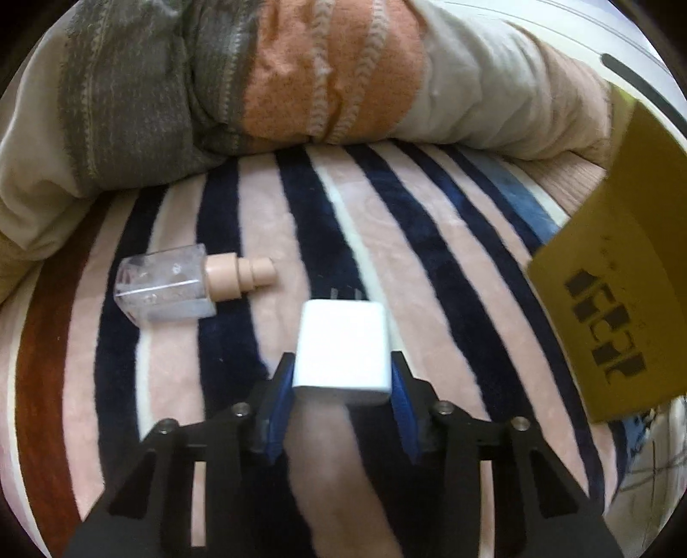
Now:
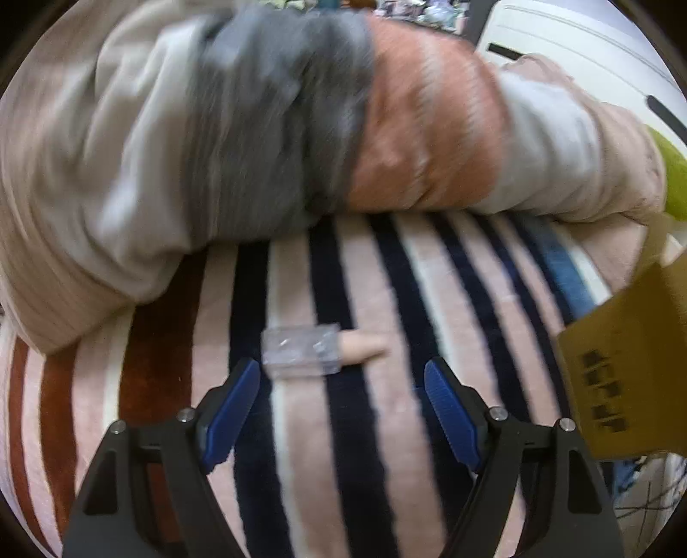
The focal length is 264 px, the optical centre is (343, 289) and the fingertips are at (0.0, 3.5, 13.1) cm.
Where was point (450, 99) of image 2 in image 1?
[350, 5]
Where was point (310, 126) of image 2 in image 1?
[195, 53]
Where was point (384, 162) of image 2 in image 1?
[277, 72]
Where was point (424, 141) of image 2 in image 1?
[322, 50]
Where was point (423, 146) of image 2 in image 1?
[322, 55]
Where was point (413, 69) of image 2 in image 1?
out of view
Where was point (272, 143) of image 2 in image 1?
[150, 62]
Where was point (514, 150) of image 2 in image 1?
[434, 55]
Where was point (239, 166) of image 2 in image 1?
[111, 85]
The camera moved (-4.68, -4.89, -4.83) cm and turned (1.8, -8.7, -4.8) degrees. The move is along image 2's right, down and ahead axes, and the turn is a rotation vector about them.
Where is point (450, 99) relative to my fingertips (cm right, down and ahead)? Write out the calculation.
In image 1: (350, 5)
Lens distortion: too large to triangulate
Depth by eye ≈ 15.5 cm
Right of the camera ≈ 8.4 cm
Down from the camera ≈ -15.0 cm
Offset = (right, down, depth) − fingertips = (8.4, -15.0, 15.5) − (0.0, 3.5, 13.1) = (8.4, -18.5, 2.4) cm
Between the fingers? no
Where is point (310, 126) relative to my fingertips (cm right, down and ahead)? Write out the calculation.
In image 1: (195, 53)
Lens distortion: too large to triangulate
Depth by eye ≈ 16.5 cm
Right of the camera ≈ -2.4 cm
Down from the camera ≈ -11.9 cm
Offset = (right, down, depth) − fingertips = (-2.4, -11.9, 16.5) − (0.0, 3.5, 13.1) = (-2.4, -15.4, 3.4) cm
Between the fingers? no
